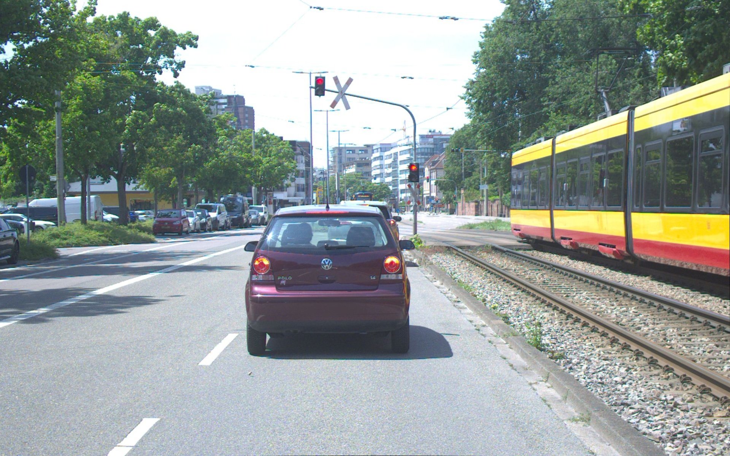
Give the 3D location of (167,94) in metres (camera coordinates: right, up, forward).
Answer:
(-10.48, 6.92, 70.13)

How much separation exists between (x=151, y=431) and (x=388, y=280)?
4148 millimetres

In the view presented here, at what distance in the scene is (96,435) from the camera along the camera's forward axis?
844 centimetres

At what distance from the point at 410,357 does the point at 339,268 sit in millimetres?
1175

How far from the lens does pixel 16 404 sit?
962 centimetres

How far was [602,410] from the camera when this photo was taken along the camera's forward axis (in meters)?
9.00

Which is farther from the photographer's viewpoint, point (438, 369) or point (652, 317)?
point (652, 317)

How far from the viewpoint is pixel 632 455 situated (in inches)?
304

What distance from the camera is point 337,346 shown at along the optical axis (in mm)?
13019

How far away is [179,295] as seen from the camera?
2108 centimetres

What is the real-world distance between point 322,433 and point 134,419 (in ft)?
4.72

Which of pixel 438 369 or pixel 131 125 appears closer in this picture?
pixel 438 369

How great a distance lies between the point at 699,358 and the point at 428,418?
495cm

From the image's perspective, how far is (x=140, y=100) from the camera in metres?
61.8

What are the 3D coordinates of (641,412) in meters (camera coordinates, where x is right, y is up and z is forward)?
(1.97, -1.32, 9.20)

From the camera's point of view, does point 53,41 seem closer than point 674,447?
No

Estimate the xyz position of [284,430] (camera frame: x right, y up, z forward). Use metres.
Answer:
(-0.51, -1.35, 8.54)

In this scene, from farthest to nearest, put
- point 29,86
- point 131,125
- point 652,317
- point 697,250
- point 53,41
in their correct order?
point 131,125, point 53,41, point 29,86, point 697,250, point 652,317

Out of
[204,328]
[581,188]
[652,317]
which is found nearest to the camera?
[204,328]

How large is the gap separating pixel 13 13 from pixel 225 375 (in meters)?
29.6

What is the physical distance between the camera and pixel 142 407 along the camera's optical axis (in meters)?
9.42

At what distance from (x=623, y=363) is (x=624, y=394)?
223 centimetres

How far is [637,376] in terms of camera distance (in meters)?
11.4
